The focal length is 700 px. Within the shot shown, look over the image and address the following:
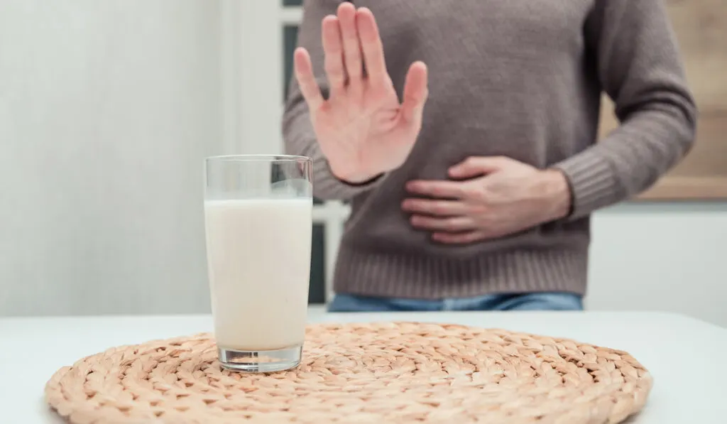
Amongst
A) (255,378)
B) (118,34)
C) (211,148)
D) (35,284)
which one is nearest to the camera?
(255,378)

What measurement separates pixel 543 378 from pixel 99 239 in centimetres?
89

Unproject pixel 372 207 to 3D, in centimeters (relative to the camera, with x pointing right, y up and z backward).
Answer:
(1, 1, -108)

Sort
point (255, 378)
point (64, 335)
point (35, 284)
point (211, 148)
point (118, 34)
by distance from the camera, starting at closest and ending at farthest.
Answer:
1. point (255, 378)
2. point (64, 335)
3. point (35, 284)
4. point (118, 34)
5. point (211, 148)

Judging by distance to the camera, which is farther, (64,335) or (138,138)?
(138,138)

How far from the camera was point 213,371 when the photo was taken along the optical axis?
484mm

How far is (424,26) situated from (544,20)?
0.18 metres

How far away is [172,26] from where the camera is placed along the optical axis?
1592mm

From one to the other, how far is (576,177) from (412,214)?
0.80 feet

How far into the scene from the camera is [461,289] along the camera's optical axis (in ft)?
3.40

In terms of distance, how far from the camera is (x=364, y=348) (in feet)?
1.88

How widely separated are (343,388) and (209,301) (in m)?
1.57

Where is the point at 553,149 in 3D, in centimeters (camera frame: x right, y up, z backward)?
(30, 10, -109)

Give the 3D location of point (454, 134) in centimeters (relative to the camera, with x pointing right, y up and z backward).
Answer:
(14, 12, -105)

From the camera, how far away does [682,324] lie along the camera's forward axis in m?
0.76

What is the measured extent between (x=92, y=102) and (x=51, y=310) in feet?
1.10

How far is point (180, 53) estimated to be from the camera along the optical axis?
167 centimetres

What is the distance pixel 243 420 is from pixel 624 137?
884mm

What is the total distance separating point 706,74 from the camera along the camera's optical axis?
6.57 ft

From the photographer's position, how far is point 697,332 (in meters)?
0.70

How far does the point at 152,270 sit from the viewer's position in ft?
4.66

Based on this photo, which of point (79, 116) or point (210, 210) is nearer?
point (210, 210)

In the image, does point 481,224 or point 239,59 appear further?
point 239,59
